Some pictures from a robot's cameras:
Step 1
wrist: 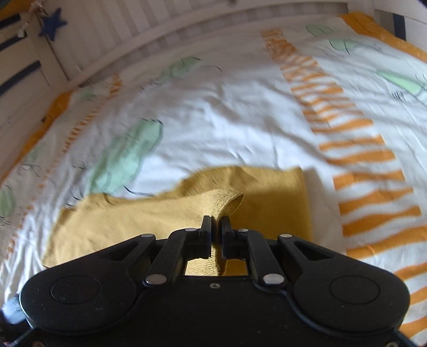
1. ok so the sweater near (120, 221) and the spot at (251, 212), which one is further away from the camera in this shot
the sweater near (120, 221)
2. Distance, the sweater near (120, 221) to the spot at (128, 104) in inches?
22.0 in
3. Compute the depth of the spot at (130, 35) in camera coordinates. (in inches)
32.6 in
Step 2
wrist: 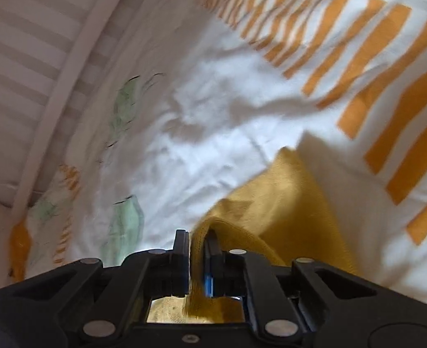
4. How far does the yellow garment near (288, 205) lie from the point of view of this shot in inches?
7.2 in
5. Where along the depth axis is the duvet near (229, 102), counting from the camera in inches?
12.6 in
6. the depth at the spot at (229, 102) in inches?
12.5 in
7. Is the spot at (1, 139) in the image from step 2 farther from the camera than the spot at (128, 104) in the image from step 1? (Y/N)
Y
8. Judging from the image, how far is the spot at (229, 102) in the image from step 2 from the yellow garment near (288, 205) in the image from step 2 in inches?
6.5 in
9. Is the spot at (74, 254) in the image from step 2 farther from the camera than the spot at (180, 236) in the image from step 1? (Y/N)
Y
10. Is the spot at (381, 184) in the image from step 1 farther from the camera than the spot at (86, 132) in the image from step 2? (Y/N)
N
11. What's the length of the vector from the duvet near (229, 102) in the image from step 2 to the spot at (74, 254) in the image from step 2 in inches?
24.0 in
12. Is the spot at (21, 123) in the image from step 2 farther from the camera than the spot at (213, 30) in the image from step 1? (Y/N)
Y
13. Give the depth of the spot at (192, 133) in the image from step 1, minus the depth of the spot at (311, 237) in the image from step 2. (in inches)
6.8 in
